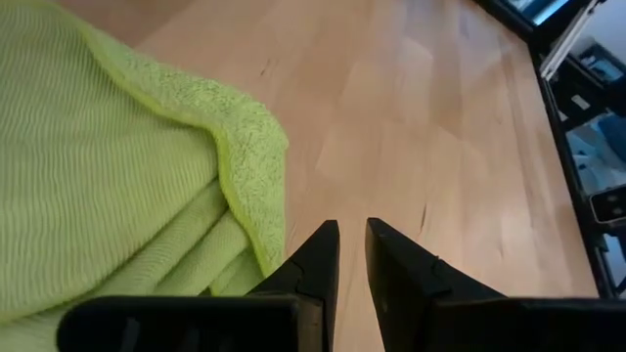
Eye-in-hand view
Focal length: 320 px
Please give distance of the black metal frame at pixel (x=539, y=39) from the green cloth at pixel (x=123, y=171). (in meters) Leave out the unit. 0.785
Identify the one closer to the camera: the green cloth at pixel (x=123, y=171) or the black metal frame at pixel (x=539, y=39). green cloth
